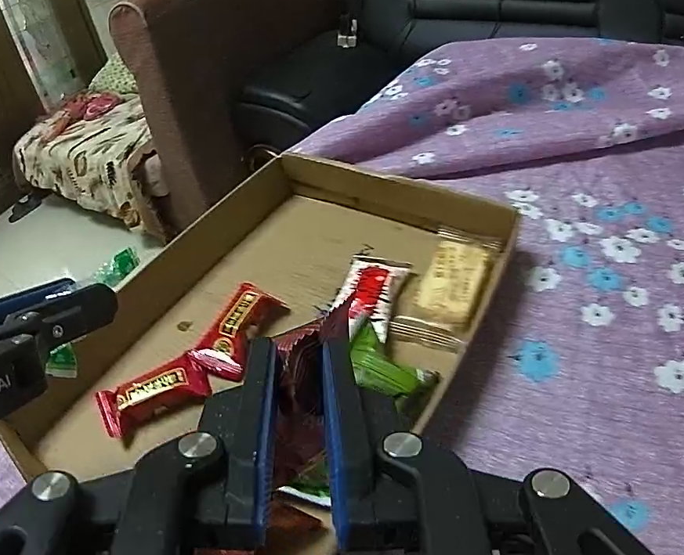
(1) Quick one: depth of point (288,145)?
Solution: About 51.8 inches from the camera.
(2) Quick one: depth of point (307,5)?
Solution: About 56.4 inches from the camera.
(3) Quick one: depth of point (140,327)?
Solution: About 12.3 inches from the camera.
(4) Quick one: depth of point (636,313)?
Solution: About 10.2 inches from the camera.
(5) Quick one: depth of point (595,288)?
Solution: About 11.0 inches from the camera.
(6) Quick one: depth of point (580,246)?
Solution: About 11.9 inches from the camera.
